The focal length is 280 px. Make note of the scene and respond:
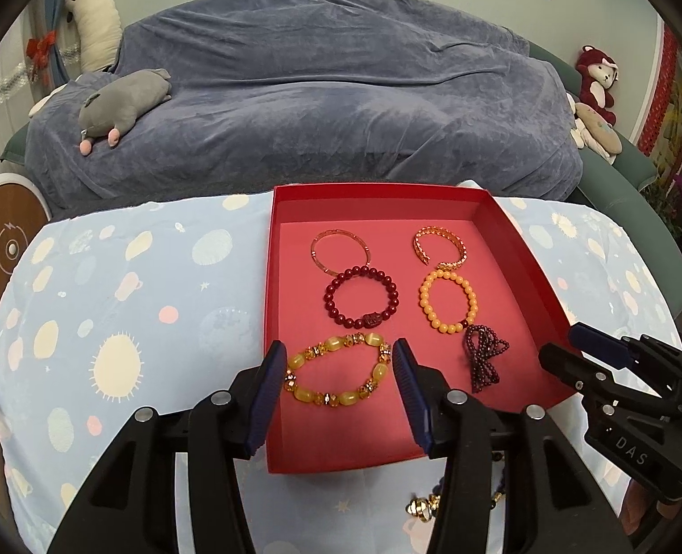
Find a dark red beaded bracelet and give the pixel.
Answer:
(361, 301)

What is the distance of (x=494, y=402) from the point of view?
18.0cm

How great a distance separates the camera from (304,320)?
21.8 cm

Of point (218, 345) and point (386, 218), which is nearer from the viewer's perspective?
point (218, 345)

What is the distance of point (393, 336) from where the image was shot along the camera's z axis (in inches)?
8.46

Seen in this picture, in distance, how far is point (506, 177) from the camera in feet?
2.581

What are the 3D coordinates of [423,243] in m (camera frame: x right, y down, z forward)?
(0.088, -0.035, 0.283)

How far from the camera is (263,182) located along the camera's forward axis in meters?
0.730

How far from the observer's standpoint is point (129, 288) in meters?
0.218

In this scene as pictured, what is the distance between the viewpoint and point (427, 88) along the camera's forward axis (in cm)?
88.2

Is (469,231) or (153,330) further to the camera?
(469,231)

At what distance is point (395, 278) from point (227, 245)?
0.170 metres

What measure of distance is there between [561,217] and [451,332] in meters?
0.362

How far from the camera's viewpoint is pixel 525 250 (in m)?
0.226

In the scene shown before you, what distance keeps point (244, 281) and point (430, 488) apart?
0.228m

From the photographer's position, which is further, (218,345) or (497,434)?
(218,345)

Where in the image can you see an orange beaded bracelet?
(448, 301)

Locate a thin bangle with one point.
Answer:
(341,250)

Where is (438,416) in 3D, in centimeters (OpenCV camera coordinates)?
(2.9, 4.2, 7.1)

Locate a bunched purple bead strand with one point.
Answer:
(485, 357)

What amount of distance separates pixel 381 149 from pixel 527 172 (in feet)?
1.867

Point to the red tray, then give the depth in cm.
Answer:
(516,242), 23.9 cm

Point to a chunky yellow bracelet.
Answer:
(338,370)
